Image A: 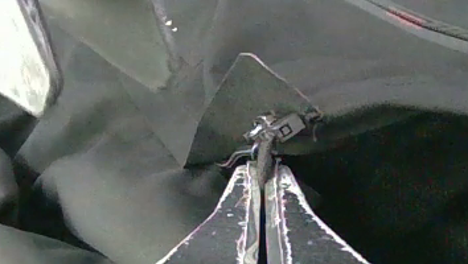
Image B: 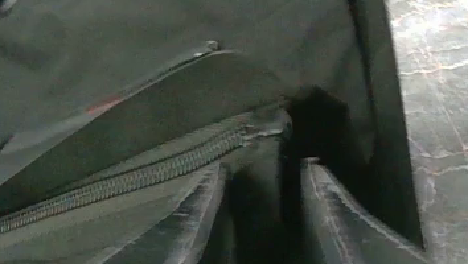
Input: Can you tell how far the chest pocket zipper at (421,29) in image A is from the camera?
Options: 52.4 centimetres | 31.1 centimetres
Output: 31.1 centimetres
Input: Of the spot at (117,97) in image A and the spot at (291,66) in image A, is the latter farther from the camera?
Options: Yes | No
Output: No
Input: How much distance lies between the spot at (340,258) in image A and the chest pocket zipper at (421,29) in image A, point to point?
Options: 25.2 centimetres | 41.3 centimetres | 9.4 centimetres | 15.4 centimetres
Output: 25.2 centimetres
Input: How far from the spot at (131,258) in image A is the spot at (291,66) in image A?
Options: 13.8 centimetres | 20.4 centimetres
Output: 13.8 centimetres
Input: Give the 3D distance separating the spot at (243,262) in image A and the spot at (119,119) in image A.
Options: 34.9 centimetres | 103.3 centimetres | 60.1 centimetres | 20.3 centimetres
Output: 34.9 centimetres
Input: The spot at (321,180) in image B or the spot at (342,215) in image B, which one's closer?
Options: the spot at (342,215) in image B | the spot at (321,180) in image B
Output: the spot at (342,215) in image B
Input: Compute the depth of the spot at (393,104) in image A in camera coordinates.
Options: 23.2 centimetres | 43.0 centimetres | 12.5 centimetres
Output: 23.2 centimetres
